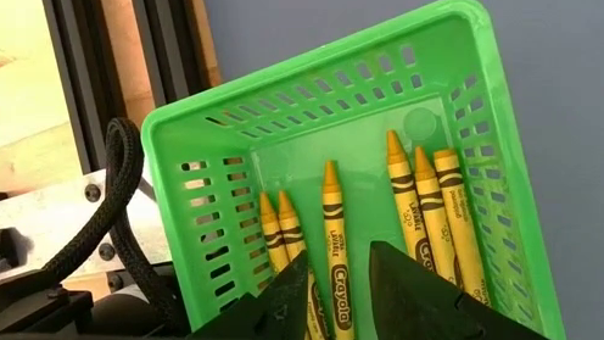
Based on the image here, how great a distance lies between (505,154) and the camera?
0.10 meters

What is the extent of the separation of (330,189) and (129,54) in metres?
0.13

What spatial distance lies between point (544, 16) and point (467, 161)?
59 mm

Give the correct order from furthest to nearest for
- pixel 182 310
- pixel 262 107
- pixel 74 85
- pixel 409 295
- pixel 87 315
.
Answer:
pixel 74 85
pixel 182 310
pixel 262 107
pixel 87 315
pixel 409 295

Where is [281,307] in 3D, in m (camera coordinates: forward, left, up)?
(0.067, 0.004, -0.024)

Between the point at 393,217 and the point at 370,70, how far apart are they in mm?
66

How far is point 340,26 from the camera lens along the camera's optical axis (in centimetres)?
17.5

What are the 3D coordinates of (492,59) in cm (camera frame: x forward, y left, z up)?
(10.2, -4.8, 2.8)

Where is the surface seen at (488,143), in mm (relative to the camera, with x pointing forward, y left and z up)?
(114, -53, 8)

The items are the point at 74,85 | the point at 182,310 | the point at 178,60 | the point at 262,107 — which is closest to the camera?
the point at 262,107

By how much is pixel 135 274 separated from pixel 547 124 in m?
0.17

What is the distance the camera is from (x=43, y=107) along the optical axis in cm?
23.4

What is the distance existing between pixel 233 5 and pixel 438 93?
0.351ft

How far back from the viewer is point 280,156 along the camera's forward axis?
0.18 m

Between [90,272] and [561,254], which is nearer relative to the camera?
[561,254]

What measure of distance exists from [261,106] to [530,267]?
0.308 feet

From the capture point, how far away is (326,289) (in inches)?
6.76

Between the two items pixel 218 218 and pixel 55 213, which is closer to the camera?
pixel 218 218

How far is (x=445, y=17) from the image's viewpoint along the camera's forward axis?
0.344ft

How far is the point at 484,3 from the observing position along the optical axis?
0.510 ft

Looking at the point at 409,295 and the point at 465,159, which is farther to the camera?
the point at 465,159

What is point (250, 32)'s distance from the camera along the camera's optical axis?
0.19 m

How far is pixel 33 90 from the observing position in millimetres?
236
